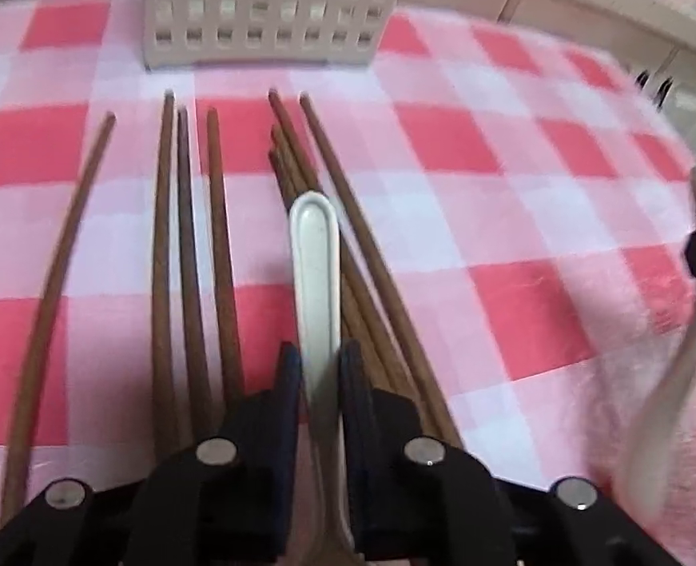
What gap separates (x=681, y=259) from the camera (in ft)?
0.919

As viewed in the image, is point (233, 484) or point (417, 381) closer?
point (233, 484)

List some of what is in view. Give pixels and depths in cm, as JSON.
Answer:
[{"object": "white spoon", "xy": [316, 255], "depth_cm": 11.6}]

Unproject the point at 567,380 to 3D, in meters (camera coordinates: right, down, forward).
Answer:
(0.099, 0.046, 0.205)

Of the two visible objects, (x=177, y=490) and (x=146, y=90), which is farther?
(x=146, y=90)

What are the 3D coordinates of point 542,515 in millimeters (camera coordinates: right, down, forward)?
(32, 39, 71)

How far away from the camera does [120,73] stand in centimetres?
23.4

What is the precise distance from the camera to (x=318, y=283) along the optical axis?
118 mm

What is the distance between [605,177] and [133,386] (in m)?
0.310

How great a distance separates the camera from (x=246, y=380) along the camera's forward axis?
168 millimetres

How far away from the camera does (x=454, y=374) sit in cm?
19.2

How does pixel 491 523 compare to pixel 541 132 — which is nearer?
pixel 491 523

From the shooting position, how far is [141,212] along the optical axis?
19.3 centimetres

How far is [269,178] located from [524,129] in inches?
7.20

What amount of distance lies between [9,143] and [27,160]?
1.7 centimetres

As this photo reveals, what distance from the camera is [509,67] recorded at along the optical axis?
0.349 metres

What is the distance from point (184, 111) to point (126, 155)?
4.2 cm

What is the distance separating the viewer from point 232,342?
0.567 ft
